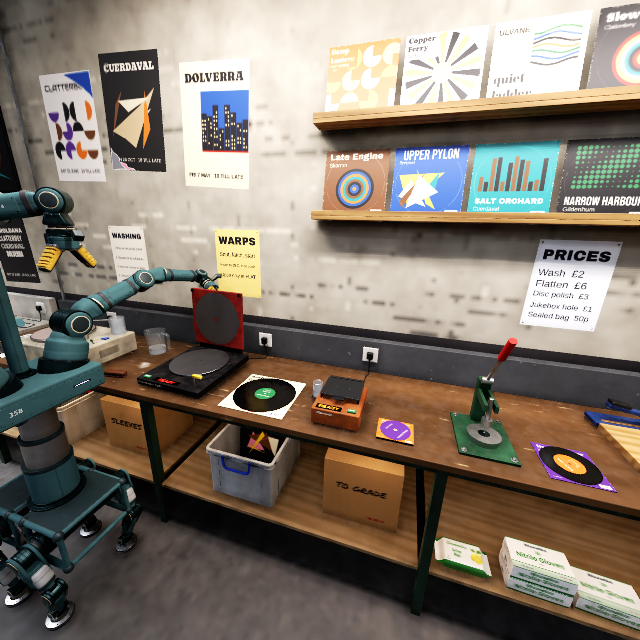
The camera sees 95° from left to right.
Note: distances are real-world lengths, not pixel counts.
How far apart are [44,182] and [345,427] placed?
263.1cm

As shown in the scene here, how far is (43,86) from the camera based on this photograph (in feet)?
5.970

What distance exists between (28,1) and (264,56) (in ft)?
5.161

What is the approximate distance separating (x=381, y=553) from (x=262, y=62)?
2.368 meters

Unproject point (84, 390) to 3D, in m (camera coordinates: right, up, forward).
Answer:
(-0.965, -0.289, 1.182)

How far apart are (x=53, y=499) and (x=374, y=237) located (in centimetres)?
184.6

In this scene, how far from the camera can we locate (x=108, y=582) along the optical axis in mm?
1375

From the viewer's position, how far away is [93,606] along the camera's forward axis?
128.7 centimetres

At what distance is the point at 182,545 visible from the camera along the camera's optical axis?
1.543 m

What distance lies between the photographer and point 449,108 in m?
1.173

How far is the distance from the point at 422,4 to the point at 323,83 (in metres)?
0.479

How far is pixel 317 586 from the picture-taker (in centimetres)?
138.3

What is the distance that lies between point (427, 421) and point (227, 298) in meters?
1.185

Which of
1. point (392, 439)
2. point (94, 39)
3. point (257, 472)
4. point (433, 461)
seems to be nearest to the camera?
point (433, 461)

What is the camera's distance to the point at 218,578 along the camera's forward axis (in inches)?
55.24

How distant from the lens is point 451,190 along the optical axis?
130.8 centimetres

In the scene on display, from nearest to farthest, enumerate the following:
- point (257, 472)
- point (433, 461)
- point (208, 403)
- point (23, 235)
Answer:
point (433, 461)
point (208, 403)
point (257, 472)
point (23, 235)

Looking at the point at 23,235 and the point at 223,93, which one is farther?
the point at 23,235

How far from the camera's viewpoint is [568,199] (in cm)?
119.2

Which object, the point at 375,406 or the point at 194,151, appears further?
the point at 194,151

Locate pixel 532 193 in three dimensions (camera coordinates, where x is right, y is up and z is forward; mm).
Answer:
(902, 537, 1224)

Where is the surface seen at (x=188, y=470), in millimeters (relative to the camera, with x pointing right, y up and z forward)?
(-762, -872, 1672)

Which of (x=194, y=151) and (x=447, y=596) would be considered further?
(x=194, y=151)
